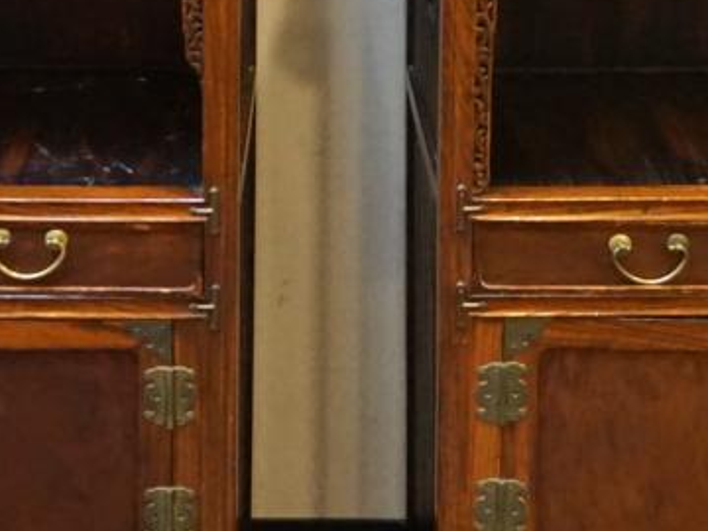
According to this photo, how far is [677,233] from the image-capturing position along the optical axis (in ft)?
7.57

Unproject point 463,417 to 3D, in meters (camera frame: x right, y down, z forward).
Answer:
(0.09, 0.13, 2.34)

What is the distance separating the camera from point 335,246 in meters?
2.90

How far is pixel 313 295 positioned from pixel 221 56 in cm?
71

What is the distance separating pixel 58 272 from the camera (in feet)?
7.56

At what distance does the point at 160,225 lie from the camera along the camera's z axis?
229 centimetres

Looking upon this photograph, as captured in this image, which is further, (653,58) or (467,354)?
(653,58)

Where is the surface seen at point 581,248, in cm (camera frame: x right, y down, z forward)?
(19, -1, 231)

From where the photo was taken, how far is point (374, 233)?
290 centimetres

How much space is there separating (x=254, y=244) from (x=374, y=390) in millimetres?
217

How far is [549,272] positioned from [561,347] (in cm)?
7

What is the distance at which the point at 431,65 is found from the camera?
2518 millimetres

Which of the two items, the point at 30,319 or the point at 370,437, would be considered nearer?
the point at 30,319

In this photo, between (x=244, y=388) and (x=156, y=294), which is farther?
(x=244, y=388)

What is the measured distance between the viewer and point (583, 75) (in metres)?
2.74

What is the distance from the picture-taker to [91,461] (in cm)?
236

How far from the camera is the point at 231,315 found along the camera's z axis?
7.60ft

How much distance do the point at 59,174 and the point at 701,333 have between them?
57 centimetres

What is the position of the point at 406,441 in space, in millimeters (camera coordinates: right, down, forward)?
(56, 191, 2954)

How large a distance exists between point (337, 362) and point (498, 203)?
68 cm

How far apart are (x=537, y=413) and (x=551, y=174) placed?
0.69 ft
